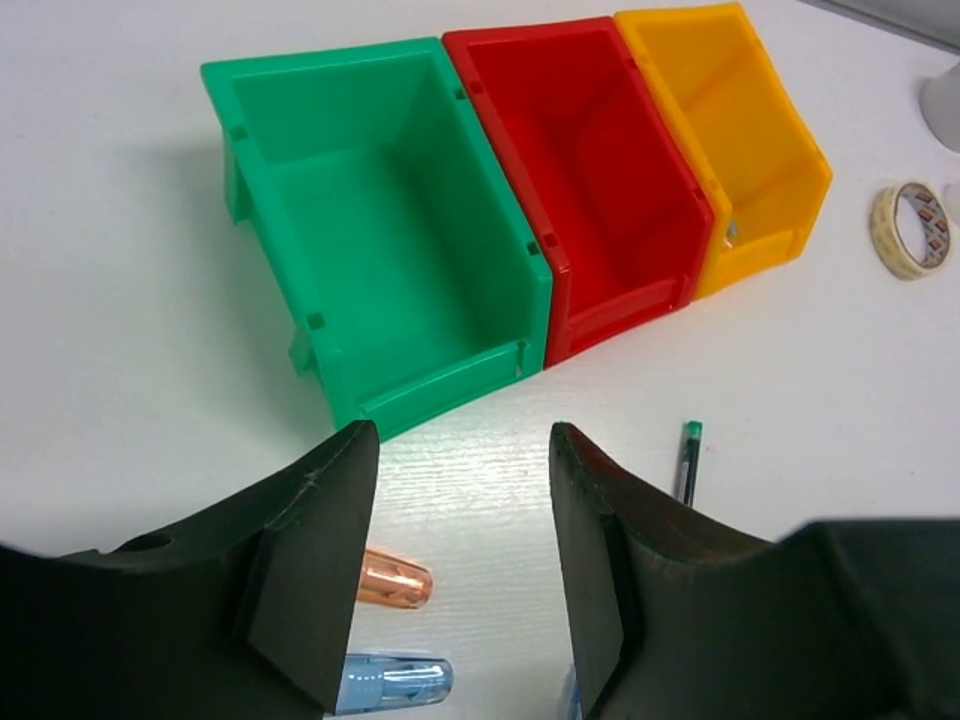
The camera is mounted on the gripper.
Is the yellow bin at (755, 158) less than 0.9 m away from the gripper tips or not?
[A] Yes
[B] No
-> [A]
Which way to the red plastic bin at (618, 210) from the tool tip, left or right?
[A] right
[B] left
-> [A]
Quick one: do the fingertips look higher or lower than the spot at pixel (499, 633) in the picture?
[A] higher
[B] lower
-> [A]
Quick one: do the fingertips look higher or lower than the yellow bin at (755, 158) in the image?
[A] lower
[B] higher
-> [A]
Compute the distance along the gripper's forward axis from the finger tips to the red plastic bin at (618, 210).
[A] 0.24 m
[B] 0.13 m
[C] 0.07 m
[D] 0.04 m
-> [A]
